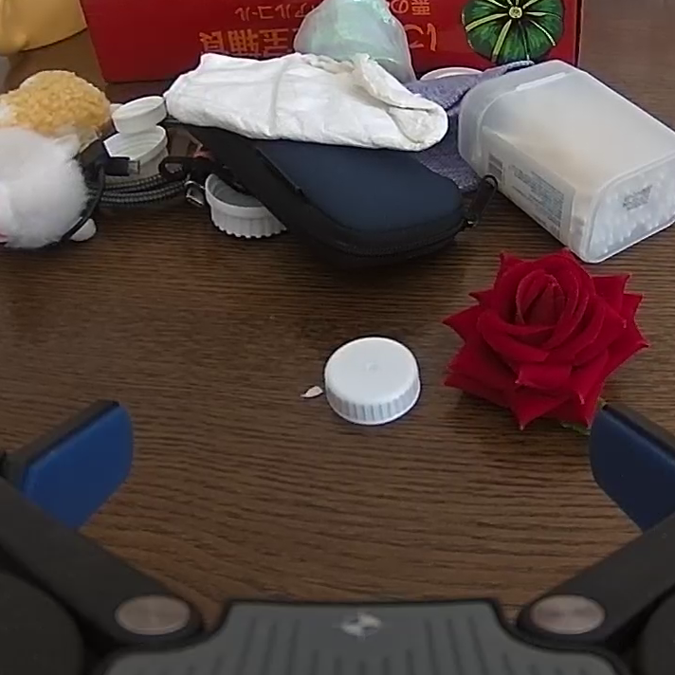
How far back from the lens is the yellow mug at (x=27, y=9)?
About 55.9 cm.
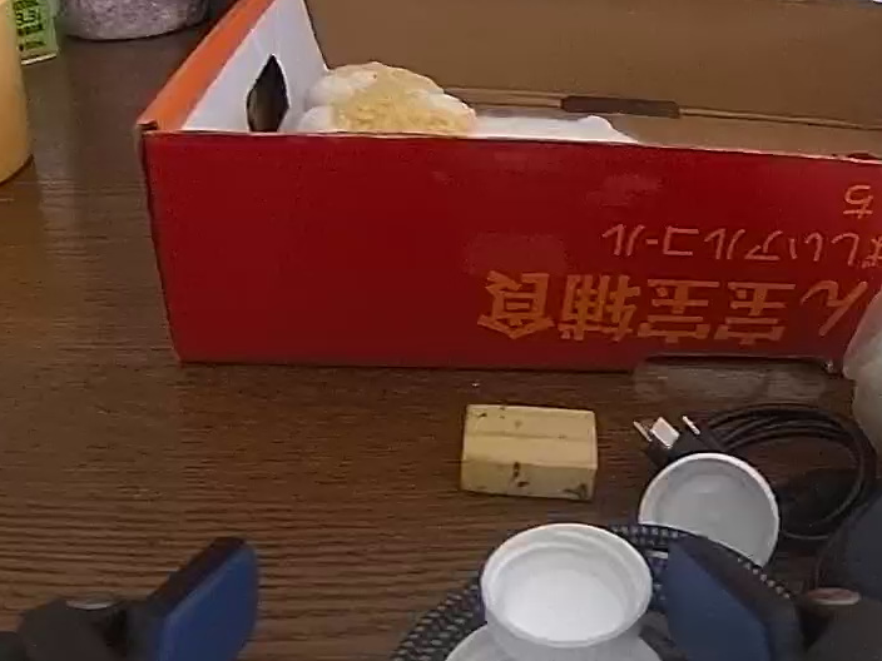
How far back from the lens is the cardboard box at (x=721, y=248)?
About 23.5 cm.
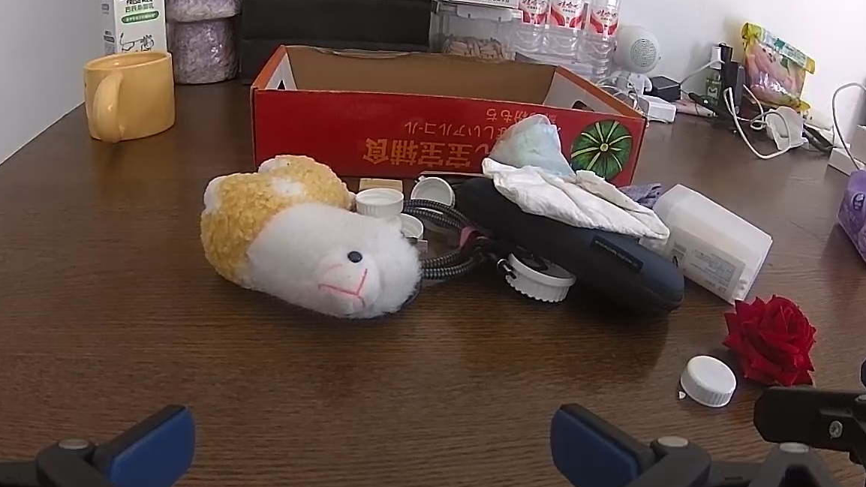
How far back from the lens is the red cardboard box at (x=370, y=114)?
About 41.1 cm.
